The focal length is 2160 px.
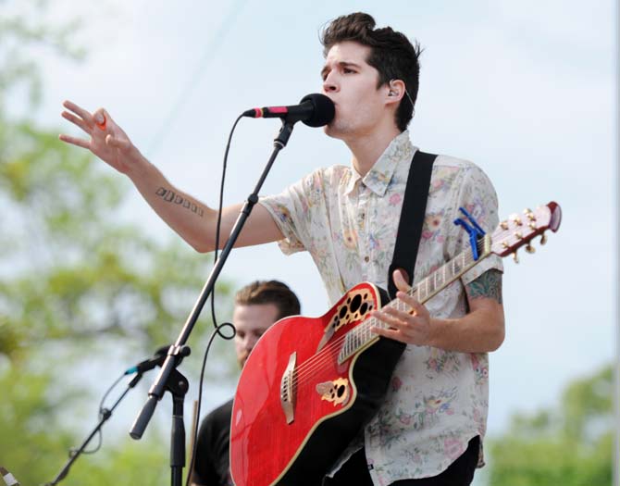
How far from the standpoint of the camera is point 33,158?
38.0 metres

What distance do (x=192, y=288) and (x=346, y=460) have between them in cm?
3246

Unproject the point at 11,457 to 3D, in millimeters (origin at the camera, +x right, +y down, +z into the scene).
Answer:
(-3467, 2494, 25125)

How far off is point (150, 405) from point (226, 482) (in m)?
3.82

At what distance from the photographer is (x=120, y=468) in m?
33.7

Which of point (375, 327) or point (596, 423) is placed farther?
point (596, 423)

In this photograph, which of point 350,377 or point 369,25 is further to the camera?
point 369,25

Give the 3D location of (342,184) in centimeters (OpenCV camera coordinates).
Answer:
(11, -19, 711)

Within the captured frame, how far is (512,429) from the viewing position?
70312 mm

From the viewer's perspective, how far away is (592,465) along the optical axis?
61781mm

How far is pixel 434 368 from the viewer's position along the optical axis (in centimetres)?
629

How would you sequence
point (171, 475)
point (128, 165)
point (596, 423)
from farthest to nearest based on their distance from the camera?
point (596, 423), point (128, 165), point (171, 475)

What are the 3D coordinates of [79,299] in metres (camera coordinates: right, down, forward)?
(-3.85, 0.94, 36.06)

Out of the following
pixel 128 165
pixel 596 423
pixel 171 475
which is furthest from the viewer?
pixel 596 423

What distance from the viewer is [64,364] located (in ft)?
113

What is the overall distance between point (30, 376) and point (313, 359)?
2643cm

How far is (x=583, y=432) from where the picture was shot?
6900 centimetres

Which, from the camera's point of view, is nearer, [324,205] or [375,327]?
[375,327]

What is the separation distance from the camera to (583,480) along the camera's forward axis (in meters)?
60.2

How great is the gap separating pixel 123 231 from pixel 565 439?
32.7 meters

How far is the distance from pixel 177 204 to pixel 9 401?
2395cm

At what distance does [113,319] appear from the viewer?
121 feet

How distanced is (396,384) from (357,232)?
0.63m
